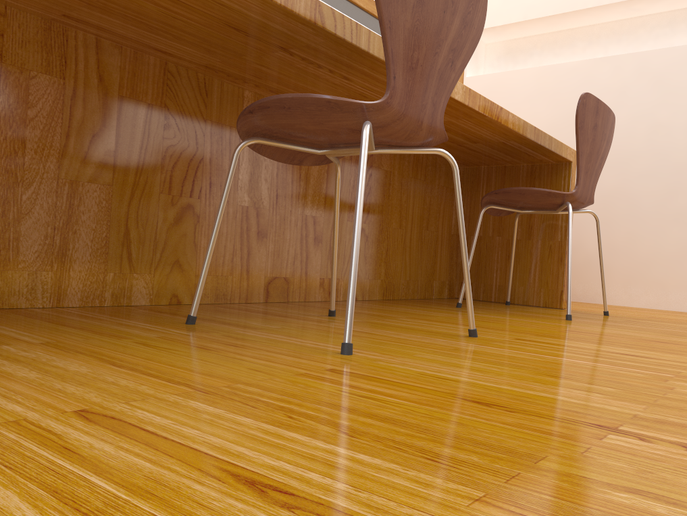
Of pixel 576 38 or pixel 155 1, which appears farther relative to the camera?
pixel 576 38

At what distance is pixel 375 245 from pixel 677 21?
209 centimetres

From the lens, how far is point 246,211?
62.3 inches

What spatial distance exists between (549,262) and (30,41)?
1856 millimetres

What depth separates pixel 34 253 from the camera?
3.80 ft

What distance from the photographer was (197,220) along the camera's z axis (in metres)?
1.46

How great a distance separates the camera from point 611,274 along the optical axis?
9.44 feet

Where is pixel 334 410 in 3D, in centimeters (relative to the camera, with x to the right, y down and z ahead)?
(-1, 14, 54)

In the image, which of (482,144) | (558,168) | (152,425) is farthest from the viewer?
(558,168)

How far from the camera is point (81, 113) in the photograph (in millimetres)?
1218

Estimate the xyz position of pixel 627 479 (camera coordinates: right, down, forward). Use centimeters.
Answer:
(19, 15, 41)

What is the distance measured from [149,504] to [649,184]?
295 centimetres

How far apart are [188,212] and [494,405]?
1020 millimetres

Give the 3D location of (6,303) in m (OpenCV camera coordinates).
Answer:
(-0.63, 0.09, 1.12)

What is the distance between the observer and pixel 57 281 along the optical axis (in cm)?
120

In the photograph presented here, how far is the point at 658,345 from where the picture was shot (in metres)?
1.24

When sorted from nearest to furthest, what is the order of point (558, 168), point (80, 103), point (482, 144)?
point (80, 103) < point (482, 144) < point (558, 168)

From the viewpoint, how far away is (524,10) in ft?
10.5

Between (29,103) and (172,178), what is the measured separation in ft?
1.13

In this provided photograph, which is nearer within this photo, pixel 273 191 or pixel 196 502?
pixel 196 502

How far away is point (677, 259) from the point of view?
8.89ft

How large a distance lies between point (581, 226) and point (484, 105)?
61.8 inches

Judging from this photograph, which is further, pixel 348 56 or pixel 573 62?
pixel 573 62
